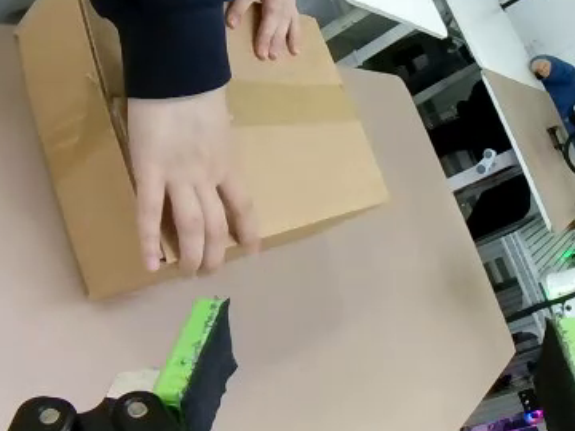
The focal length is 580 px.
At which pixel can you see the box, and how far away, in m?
[299,144], 0.564 m

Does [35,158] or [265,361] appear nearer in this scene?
[35,158]

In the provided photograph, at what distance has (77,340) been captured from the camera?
0.432 meters

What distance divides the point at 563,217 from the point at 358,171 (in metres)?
1.442

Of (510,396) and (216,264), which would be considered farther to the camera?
(510,396)

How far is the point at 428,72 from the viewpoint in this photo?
2903 millimetres

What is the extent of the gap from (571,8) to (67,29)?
313.6cm

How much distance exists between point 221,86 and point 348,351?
40.3 centimetres

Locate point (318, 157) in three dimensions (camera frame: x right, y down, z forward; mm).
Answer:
(31, -59, 582)

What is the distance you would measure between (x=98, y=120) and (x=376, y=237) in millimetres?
492

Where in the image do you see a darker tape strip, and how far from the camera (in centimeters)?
[305, 96], 60.1 centimeters

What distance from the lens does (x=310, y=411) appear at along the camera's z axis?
59.0cm

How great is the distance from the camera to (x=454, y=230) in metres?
1.032

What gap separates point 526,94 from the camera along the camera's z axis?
2.063m

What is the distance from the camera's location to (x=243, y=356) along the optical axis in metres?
0.553

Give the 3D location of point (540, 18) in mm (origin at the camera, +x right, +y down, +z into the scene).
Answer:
(1428, -1116, 2932)

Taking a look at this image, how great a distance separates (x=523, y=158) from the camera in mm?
1679

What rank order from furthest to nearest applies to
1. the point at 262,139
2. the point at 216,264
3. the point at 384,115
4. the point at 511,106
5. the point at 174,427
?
the point at 511,106 > the point at 384,115 > the point at 262,139 > the point at 216,264 > the point at 174,427

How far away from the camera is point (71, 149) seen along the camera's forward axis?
441mm
